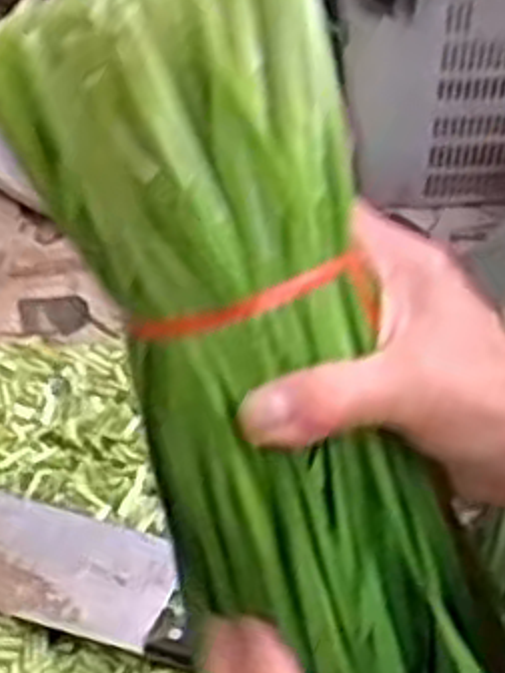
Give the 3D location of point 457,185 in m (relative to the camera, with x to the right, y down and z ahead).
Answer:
(0.276, -0.200, 1.720)

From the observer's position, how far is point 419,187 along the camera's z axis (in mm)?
1717

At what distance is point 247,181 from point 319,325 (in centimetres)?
5.6

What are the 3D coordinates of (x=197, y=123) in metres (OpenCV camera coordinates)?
(-0.015, -0.059, 0.360)

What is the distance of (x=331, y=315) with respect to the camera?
40.4cm

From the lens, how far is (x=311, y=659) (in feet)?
1.42

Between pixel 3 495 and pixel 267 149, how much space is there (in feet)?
1.65

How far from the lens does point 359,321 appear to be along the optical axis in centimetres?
41.3

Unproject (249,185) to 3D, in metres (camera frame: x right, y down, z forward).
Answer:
(-0.001, -0.043, 0.374)

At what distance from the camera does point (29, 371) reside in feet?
3.00

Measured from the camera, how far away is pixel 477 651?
0.46m

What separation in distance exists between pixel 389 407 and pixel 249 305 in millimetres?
55

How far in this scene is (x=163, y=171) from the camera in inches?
13.74

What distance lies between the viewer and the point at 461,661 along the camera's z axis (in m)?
0.46

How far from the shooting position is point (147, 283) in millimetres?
383
